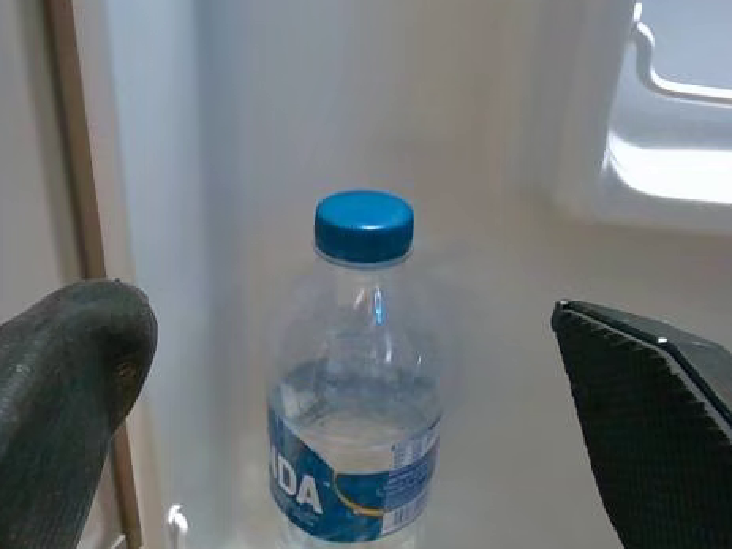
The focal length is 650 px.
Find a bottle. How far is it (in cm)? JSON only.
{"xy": [353, 388], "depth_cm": 20.8}
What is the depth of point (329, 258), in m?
0.19
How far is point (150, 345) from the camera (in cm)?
9.8
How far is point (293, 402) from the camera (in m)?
0.21
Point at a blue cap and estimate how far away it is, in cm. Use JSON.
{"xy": [362, 227], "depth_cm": 18.3}
